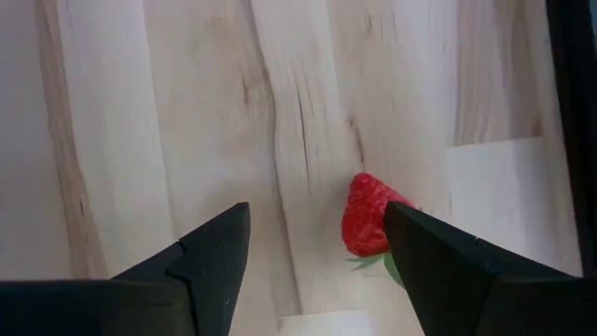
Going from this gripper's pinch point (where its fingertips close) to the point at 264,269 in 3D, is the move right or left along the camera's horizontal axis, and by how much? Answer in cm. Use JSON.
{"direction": "left", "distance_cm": 2.6}

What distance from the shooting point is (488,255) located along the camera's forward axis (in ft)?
0.217

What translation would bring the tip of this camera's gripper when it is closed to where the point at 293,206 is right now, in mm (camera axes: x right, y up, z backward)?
(-12, 1, -29)

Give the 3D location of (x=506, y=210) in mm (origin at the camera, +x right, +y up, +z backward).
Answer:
(92, -19, -132)

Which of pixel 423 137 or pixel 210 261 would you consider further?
pixel 423 137

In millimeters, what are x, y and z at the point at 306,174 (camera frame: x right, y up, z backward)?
(4, -3, -138)

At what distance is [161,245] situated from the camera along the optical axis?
142mm

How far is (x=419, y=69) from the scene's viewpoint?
5.27 inches

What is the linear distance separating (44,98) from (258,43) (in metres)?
0.107

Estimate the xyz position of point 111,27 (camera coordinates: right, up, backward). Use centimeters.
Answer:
(-8.8, 6.6, -14.3)

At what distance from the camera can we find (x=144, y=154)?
142mm

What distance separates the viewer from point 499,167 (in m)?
0.132

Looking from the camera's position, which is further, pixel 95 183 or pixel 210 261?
pixel 95 183

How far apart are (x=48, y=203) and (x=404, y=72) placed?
17.9cm

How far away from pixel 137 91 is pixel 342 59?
0.097m

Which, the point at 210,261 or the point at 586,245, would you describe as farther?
the point at 586,245

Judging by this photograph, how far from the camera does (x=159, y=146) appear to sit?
142 millimetres

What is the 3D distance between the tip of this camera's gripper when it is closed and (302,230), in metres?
0.032

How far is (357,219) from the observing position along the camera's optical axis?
0.377 feet

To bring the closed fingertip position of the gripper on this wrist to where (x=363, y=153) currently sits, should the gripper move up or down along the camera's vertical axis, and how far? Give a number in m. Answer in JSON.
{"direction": "up", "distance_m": 0.025}

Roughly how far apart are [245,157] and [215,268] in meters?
0.074

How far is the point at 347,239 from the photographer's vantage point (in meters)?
0.115

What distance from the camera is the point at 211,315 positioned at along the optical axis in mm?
69

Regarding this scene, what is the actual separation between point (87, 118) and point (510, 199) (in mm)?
198

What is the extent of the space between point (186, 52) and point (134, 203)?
75mm
